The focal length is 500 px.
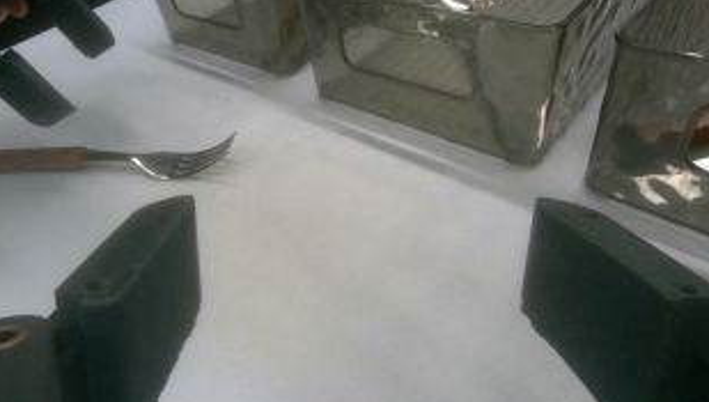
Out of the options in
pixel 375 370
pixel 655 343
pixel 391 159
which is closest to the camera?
pixel 655 343

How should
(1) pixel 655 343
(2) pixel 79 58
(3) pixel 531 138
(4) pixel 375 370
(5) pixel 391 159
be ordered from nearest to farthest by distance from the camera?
(1) pixel 655 343
(4) pixel 375 370
(3) pixel 531 138
(5) pixel 391 159
(2) pixel 79 58

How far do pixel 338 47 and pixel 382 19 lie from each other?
0.042 metres

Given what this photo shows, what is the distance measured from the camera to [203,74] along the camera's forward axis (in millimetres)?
375

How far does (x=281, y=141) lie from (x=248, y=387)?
0.156 m

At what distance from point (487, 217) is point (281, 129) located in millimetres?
140

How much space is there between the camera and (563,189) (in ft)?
0.813

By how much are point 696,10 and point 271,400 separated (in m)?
0.280

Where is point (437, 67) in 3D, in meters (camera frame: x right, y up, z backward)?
(0.042, 0.069, -0.260)

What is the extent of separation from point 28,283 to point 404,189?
7.84 inches

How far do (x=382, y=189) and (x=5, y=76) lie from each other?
0.199 meters

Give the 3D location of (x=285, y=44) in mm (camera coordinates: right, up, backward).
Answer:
(-48, 109, -342)

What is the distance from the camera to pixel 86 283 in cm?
6.4

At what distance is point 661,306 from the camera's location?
71 mm

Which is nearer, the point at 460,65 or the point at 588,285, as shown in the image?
the point at 588,285

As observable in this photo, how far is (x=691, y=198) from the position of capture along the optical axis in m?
0.210

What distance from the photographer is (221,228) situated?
0.839 ft

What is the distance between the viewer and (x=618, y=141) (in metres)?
0.217

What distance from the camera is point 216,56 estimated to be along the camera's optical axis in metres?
0.393

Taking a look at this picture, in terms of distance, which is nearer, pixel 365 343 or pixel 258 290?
pixel 365 343

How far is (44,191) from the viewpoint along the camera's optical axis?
294 millimetres

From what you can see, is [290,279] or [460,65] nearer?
[290,279]

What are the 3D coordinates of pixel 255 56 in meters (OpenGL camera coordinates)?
(-0.073, 0.107, -0.361)
